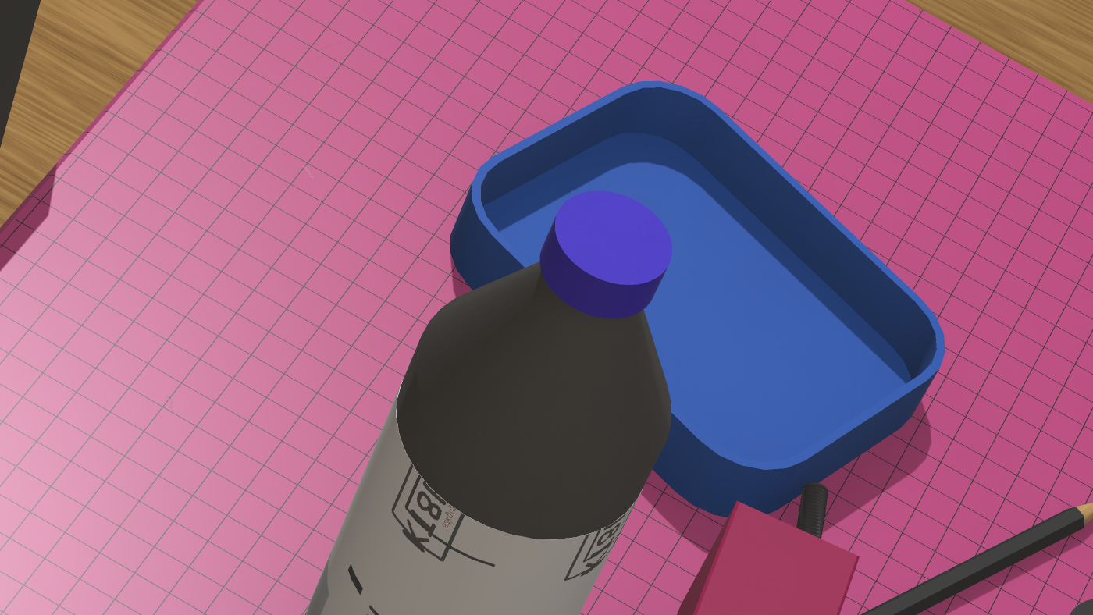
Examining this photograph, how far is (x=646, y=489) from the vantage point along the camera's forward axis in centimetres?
114.1

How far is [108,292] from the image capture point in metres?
1.13

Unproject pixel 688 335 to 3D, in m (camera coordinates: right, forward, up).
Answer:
(0.044, 1.182, -0.009)

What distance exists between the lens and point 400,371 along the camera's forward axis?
3.749ft

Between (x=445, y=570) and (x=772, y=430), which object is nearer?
(x=445, y=570)

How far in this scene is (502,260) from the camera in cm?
115.6

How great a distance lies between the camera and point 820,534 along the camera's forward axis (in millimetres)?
1136

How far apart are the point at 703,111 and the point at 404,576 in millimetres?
281

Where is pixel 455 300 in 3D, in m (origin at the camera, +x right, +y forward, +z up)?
(-0.023, 0.976, 0.002)

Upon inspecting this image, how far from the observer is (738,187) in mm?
1225

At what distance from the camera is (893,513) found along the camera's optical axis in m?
1.16

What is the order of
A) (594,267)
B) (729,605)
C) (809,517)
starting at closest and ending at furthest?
(594,267)
(729,605)
(809,517)

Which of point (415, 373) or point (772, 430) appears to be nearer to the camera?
point (415, 373)

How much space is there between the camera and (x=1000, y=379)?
1.21 meters

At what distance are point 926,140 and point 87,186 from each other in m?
0.29

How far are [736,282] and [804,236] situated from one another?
2.8cm

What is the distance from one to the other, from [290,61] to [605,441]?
302 millimetres

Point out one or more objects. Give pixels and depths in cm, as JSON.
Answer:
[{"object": "bottle", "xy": [516, 434], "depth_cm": 94.5}]
